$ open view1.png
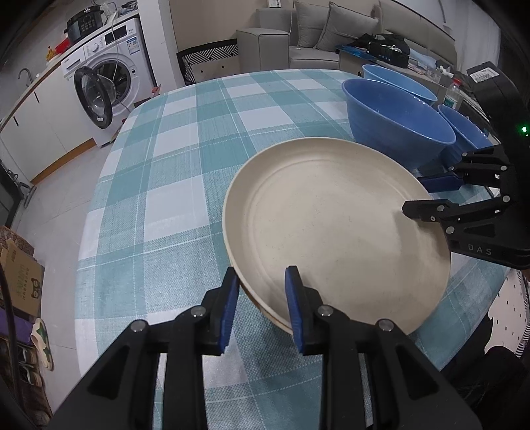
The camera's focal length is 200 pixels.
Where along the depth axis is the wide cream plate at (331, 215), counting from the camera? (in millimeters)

Approximately 175 mm

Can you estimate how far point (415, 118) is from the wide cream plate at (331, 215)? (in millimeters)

Approximately 243 mm

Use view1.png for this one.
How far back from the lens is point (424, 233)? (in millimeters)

Approximately 151 mm

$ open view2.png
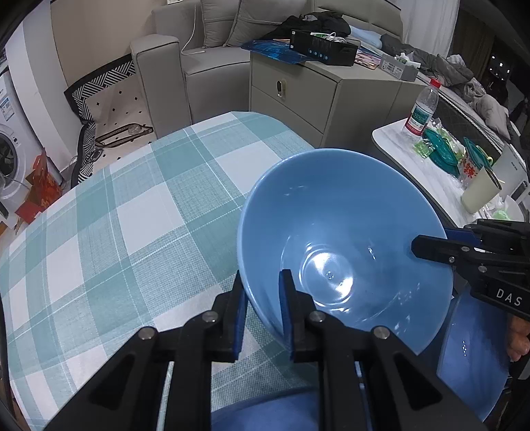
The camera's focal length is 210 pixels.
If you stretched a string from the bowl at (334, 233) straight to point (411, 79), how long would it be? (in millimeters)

Approximately 814 mm

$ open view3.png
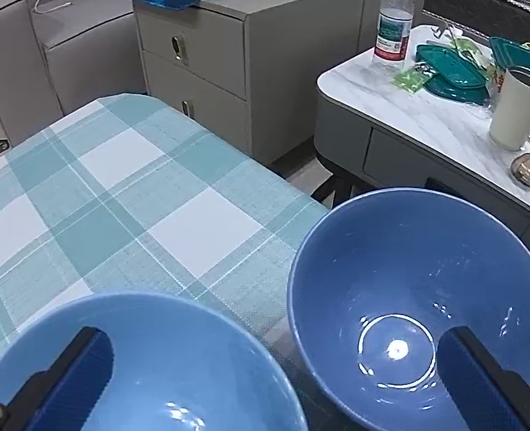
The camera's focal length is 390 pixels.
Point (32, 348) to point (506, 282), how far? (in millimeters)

Approximately 297 mm

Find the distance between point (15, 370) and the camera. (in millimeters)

Approximately 165 mm

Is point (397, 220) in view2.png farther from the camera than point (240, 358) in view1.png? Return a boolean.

True

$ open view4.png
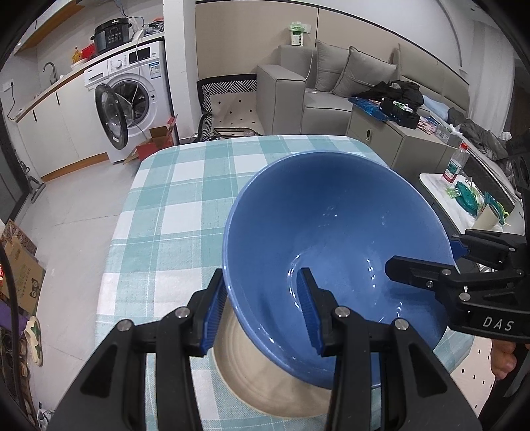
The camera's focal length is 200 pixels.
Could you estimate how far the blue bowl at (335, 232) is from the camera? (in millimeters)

Approximately 184 mm

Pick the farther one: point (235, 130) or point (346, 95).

Point (235, 130)

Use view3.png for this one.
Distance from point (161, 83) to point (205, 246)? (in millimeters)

Approximately 740 mm

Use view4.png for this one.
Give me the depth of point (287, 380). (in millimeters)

Approximately 183 mm

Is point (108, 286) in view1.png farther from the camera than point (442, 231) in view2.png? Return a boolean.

True

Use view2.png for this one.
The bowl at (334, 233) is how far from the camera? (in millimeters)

Approximately 194 mm

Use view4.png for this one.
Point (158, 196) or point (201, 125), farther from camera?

Point (201, 125)

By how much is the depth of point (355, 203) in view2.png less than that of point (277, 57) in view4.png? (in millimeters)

1172 mm

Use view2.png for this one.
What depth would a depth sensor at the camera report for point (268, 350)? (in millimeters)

Approximately 156 mm

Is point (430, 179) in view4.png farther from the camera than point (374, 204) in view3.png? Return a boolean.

True

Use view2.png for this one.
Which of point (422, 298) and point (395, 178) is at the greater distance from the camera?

Point (395, 178)

